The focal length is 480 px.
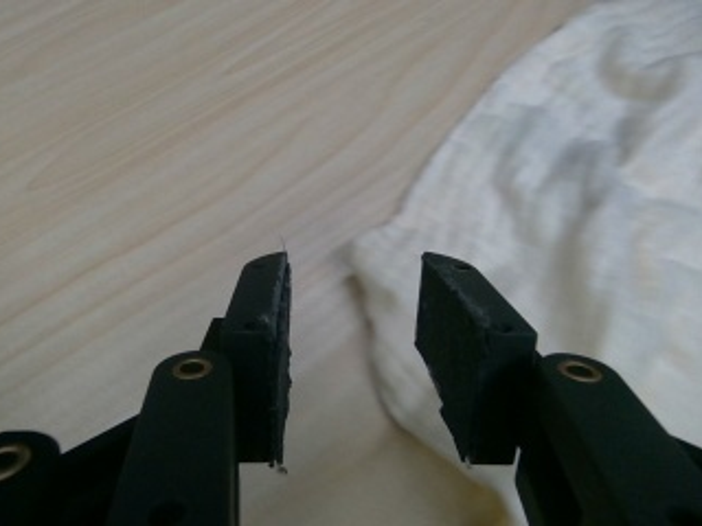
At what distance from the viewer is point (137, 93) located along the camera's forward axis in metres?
0.21

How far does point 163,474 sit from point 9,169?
0.19m

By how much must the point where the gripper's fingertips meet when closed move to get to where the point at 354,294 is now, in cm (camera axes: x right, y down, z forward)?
(0.0, 0.4, 5.7)

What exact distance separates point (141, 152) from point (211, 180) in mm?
35

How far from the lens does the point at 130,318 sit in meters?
0.16

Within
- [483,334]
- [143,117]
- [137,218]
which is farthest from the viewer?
[143,117]

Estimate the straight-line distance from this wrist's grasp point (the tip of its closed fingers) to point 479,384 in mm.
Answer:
43

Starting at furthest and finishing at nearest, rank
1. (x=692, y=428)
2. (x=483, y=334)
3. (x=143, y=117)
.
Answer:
(x=143, y=117), (x=692, y=428), (x=483, y=334)

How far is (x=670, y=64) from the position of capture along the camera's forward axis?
23.6 centimetres

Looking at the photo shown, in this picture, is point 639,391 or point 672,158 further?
point 672,158

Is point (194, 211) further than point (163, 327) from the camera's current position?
Yes

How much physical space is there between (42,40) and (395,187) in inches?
7.51

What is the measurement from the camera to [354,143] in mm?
203

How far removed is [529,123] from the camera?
0.701ft

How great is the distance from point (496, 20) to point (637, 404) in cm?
23.2

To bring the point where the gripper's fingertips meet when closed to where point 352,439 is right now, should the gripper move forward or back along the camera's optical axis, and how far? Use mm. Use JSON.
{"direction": "forward", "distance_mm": 35}

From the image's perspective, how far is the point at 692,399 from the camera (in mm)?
161

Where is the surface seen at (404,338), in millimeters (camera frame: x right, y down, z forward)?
(18, 26, 164)

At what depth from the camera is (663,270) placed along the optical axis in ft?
0.60

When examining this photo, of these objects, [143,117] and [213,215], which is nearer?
[213,215]

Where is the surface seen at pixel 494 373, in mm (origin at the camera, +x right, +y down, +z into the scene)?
(22, 17, 77)

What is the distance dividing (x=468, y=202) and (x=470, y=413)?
12.6 cm

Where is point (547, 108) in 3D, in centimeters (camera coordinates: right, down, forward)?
(8.7, -6.9, 21.8)

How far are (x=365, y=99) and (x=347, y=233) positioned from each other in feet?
0.23

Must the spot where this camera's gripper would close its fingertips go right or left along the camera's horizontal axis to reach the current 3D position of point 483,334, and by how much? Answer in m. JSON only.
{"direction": "right", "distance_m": 0.020}

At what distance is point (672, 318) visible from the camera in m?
0.17

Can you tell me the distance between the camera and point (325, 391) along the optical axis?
155mm
